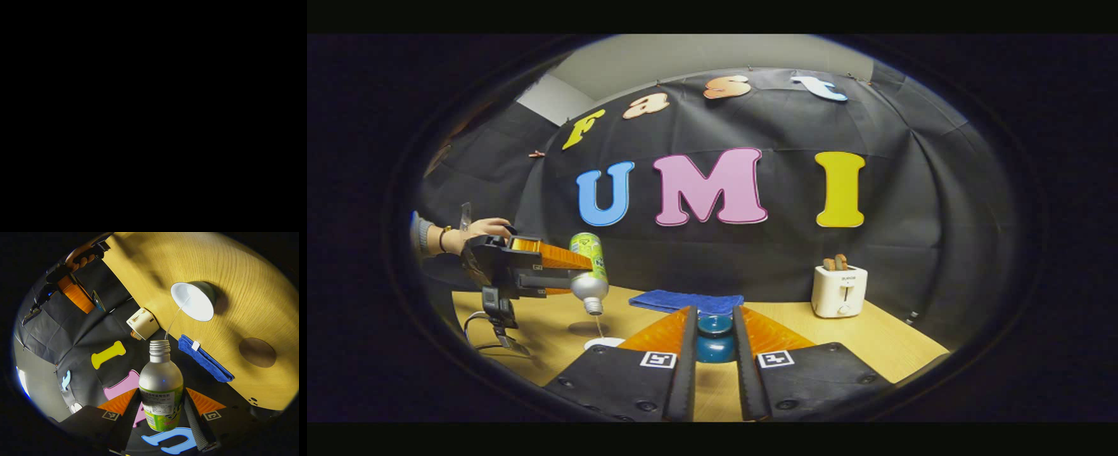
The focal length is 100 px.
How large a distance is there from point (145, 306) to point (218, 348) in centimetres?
47.3

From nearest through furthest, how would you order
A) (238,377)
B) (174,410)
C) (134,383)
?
1. (174,410)
2. (238,377)
3. (134,383)

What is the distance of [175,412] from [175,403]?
0.057 ft

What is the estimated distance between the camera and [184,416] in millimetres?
290

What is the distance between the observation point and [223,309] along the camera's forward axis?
113mm

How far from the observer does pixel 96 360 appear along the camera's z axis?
2.334ft

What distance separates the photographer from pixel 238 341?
131 mm

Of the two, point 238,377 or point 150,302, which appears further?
point 150,302

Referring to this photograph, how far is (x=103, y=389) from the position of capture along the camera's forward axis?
1.699ft

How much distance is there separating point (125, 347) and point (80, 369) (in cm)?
49.0

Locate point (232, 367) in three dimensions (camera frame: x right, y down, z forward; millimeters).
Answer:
(233, 75, 206)

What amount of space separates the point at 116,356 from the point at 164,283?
0.587 m

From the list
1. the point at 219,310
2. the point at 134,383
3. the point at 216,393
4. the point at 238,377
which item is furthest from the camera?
the point at 134,383

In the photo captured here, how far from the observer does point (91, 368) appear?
25.82 inches

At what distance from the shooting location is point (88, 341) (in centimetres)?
93.9

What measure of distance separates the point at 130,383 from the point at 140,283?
51.4 cm

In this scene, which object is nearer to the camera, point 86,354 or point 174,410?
point 174,410

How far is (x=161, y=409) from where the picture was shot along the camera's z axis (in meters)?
0.090

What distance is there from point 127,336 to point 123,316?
0.999ft

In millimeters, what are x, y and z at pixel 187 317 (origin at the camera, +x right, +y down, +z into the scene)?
(100, -82, 251)

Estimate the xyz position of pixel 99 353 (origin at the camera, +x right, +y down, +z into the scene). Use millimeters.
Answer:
(-414, 86, 743)

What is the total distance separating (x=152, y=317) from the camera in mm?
588

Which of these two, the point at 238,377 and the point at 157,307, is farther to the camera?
the point at 157,307
